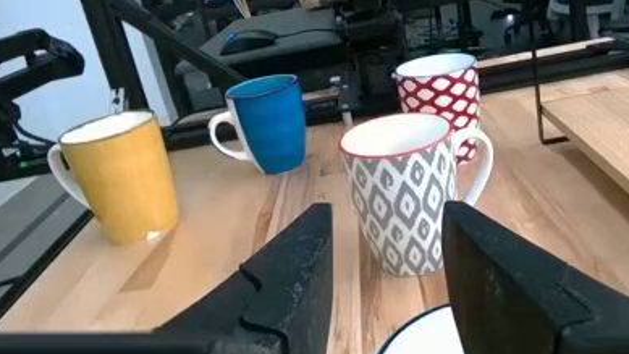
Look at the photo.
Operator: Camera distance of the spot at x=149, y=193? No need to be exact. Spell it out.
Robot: five hundred thirty-five millimetres
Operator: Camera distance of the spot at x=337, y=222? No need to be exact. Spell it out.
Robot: four hundred ninety-nine millimetres
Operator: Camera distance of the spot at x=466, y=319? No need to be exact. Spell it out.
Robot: ninety-two millimetres
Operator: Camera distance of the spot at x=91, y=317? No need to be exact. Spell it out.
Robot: four hundred forty-six millimetres
